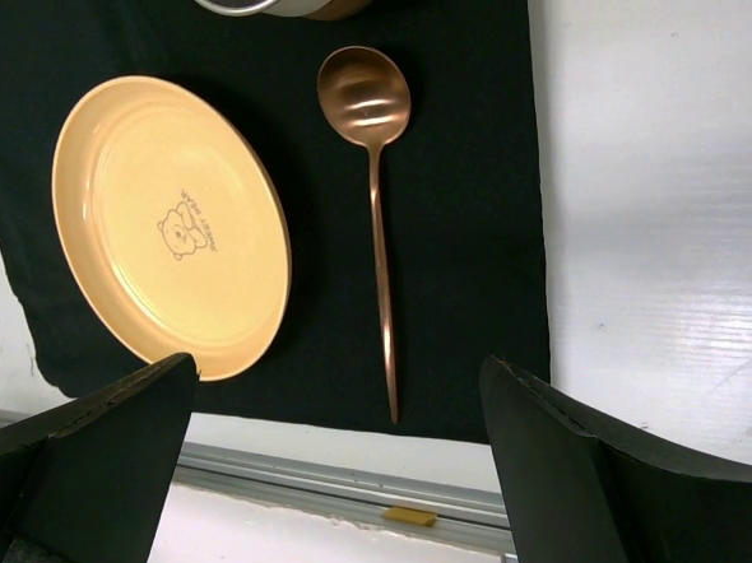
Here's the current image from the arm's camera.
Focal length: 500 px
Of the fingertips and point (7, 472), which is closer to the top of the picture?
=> The fingertips are nearer the top of the picture than point (7, 472).
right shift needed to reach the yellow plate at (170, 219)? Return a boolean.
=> false
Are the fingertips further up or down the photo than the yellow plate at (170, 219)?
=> In the photo, the fingertips appear further down.
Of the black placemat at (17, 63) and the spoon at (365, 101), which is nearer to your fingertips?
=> The spoon is the nearer one.
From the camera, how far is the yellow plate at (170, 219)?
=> Approximately 341 mm.
